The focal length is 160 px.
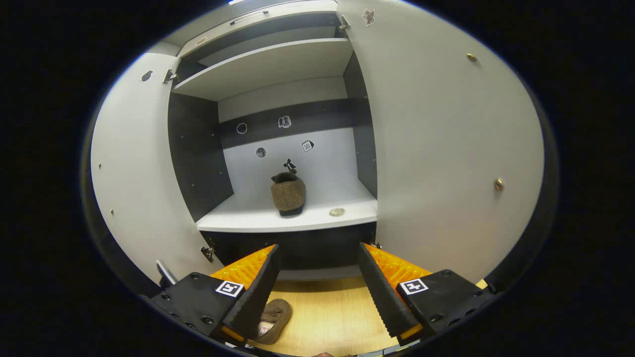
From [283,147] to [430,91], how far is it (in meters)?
0.486

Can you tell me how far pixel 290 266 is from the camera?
38.8cm

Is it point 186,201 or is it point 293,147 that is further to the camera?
point 293,147

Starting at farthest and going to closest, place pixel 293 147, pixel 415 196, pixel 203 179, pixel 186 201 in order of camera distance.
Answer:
pixel 293 147, pixel 203 179, pixel 186 201, pixel 415 196

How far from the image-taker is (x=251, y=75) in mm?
339

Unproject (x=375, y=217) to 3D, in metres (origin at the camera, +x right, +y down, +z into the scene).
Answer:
(0.115, 0.081, 0.300)

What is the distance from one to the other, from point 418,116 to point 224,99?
64.5 centimetres

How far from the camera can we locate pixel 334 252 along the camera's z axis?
431 millimetres

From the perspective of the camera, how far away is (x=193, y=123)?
13.37 inches

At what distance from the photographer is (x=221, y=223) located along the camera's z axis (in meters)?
0.328

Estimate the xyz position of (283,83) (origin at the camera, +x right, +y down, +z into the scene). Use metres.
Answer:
(-0.127, -0.405, 0.457)

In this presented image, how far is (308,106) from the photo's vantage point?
488 millimetres

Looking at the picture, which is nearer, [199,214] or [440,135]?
[440,135]

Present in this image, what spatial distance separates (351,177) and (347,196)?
164 mm

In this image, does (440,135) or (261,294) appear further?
(440,135)

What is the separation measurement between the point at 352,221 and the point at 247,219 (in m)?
0.239

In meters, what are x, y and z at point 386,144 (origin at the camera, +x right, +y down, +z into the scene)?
(0.112, -0.071, 0.238)

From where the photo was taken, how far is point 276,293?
0.377m

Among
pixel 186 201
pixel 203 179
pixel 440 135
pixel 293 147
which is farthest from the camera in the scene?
pixel 293 147

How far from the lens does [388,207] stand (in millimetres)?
263

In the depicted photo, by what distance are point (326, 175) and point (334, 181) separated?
34 millimetres

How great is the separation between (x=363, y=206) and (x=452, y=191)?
0.240 m

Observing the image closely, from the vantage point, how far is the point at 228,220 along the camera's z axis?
1.125 ft
